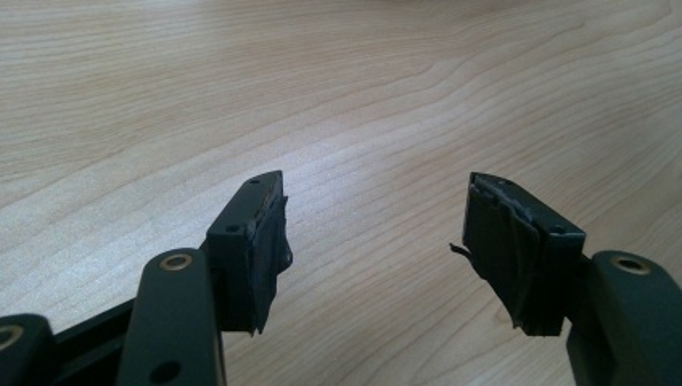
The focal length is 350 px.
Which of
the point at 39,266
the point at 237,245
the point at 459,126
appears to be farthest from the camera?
the point at 459,126

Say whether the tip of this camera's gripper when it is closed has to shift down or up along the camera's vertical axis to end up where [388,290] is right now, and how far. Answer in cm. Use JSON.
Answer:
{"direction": "down", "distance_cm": 3.9}

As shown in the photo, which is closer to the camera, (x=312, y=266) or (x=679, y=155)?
(x=312, y=266)

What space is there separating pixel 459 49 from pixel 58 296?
22.8 centimetres

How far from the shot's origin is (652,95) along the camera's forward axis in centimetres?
25.7

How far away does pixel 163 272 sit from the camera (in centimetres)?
6.6

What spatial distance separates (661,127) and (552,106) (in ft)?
0.319

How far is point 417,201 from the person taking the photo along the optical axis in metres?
0.166

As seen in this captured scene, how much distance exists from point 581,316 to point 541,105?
18.6 centimetres

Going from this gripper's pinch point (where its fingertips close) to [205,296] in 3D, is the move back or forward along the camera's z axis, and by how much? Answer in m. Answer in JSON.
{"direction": "back", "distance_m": 0.051}

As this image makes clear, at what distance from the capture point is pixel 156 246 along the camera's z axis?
0.127 metres

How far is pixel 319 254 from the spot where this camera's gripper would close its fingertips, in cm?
4.4

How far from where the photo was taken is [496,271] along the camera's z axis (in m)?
0.086

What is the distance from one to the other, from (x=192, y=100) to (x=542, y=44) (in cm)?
23.1

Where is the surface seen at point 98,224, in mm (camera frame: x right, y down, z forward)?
(-87, 11, 124)

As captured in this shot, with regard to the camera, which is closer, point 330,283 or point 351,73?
point 330,283

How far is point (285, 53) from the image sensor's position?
0.174m

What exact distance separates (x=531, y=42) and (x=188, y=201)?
0.785 feet

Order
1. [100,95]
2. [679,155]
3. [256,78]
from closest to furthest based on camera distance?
[100,95] < [256,78] < [679,155]

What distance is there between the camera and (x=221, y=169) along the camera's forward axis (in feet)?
0.472

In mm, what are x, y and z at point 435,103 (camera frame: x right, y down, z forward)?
(51, -49, 191)

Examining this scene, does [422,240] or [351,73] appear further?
[351,73]

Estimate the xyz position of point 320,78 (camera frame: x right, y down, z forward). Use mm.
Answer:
(-10, -58, 175)

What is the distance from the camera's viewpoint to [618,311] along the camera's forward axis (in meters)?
0.054

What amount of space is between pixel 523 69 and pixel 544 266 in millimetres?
195

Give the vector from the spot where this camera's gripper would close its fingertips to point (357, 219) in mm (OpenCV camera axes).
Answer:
(-3, 10, 42)

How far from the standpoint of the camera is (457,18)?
0.223 m
